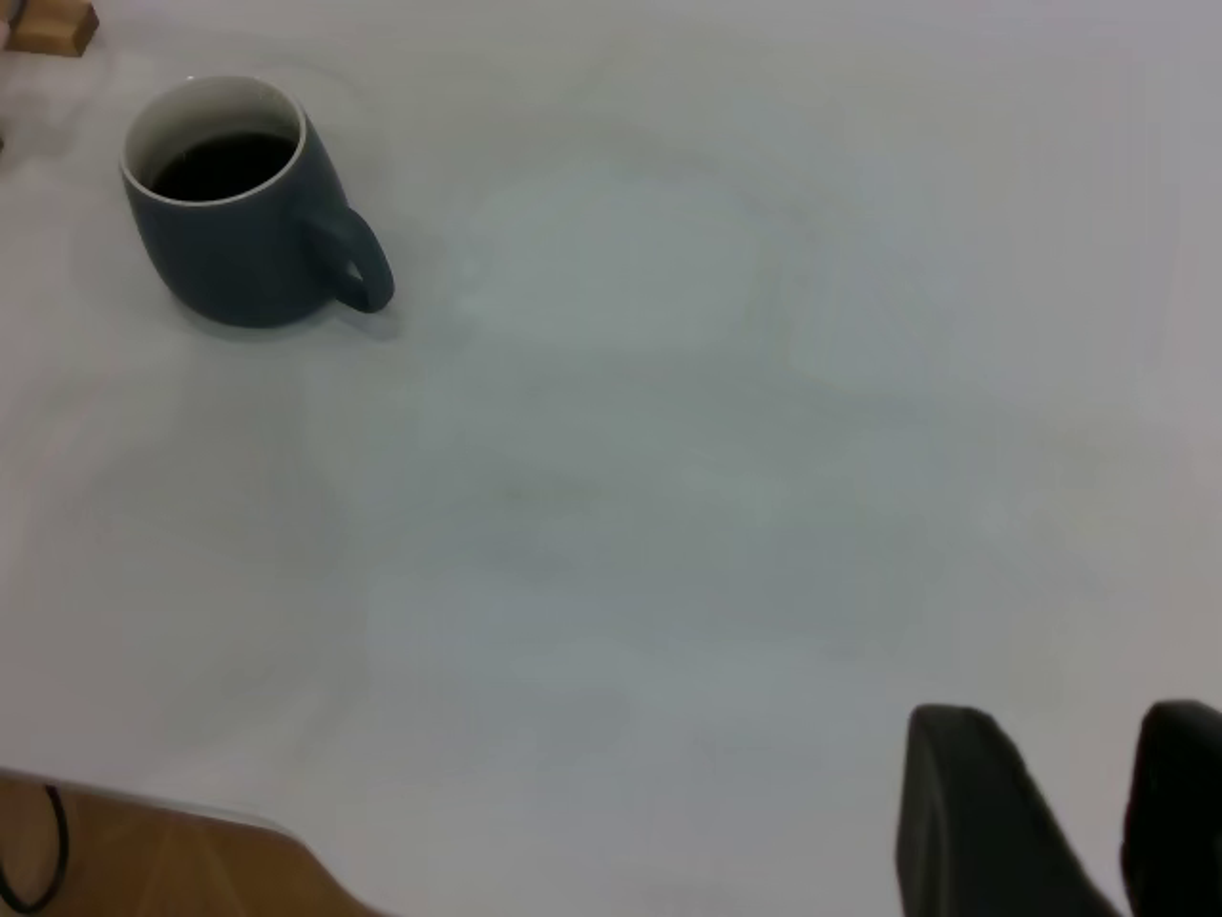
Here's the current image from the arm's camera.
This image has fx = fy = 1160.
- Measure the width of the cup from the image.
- roughly 99 mm
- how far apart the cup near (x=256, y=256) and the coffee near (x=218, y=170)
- About 65 mm apart.
